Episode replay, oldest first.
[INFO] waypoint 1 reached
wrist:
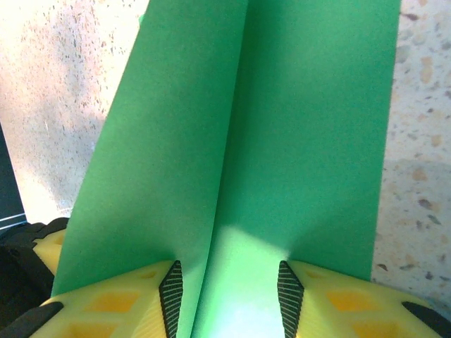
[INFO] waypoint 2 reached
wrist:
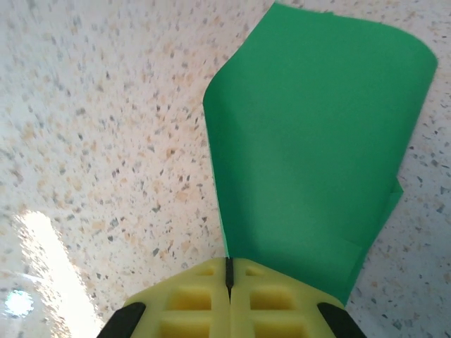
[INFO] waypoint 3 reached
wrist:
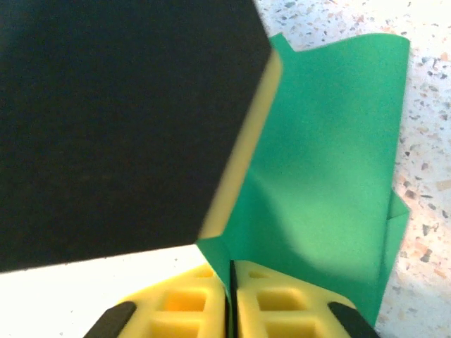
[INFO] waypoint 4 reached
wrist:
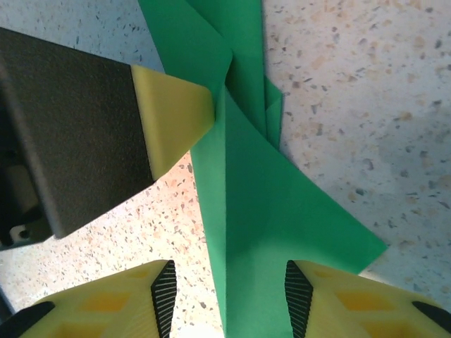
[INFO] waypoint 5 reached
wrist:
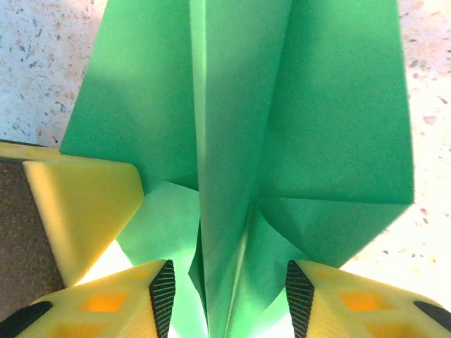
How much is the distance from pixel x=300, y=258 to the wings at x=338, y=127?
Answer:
0.047 m
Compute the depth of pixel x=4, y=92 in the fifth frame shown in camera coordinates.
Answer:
0.125 m
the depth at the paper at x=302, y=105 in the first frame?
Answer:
0.076 m
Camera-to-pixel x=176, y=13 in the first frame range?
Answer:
0.075 m
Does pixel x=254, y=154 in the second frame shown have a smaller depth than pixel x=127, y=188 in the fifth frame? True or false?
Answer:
false
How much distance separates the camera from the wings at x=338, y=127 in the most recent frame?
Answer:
0.091 m
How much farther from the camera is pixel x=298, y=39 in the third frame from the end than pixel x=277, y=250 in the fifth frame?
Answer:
0.036 m
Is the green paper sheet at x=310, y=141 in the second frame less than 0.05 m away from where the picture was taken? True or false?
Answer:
false
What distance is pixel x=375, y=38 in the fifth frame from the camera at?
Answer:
0.086 m
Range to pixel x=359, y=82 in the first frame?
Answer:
0.064 m
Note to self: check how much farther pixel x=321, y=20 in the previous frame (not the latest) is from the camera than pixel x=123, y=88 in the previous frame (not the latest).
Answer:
0.026 m
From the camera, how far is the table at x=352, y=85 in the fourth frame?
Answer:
0.100 m
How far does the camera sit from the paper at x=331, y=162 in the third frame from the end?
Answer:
0.105 m
